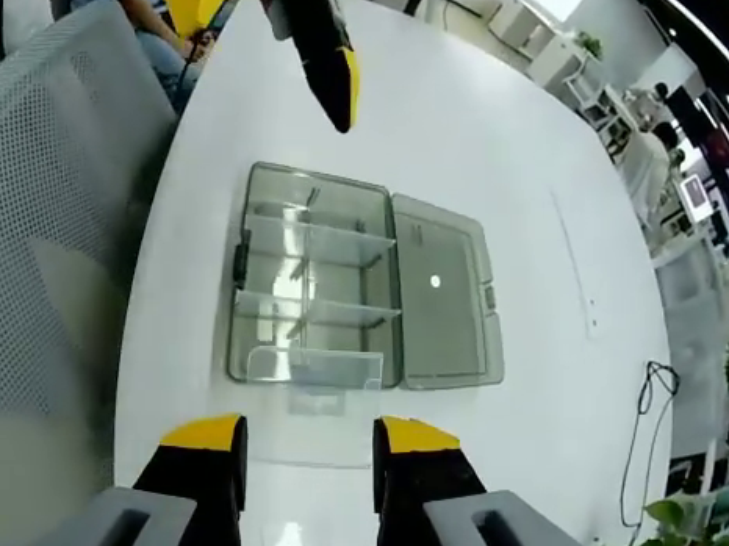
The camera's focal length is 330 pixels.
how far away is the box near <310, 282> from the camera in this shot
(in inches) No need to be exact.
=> Roughly 10 inches from the viewpoint.
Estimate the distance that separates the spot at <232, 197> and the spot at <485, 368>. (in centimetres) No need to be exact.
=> My estimate is 27 centimetres.
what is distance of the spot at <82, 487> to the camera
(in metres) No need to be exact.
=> It's about 0.12 metres away.
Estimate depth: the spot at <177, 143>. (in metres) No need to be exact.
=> That's 0.26 metres.
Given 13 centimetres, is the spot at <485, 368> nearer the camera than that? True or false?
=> False
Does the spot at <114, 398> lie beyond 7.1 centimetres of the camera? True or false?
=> True
